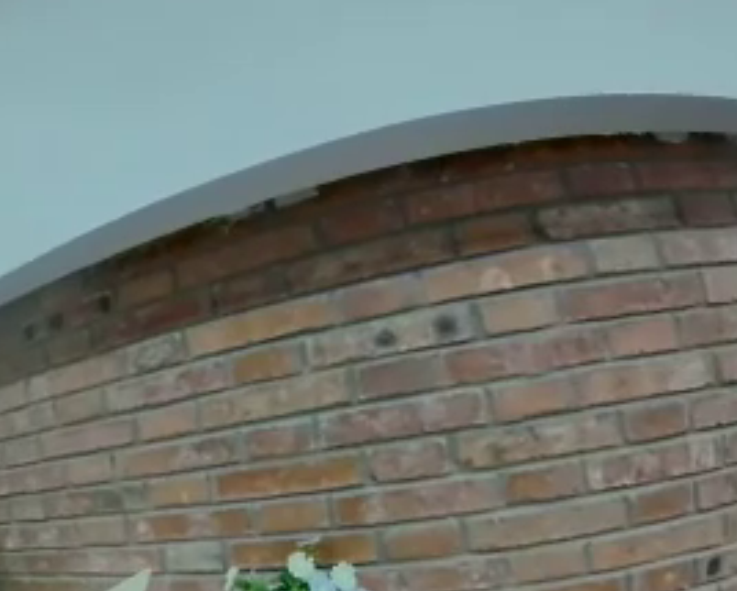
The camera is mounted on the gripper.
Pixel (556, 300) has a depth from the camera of 0.612 m.
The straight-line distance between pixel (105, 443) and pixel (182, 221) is 0.400 m.
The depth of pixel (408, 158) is 0.608 m.
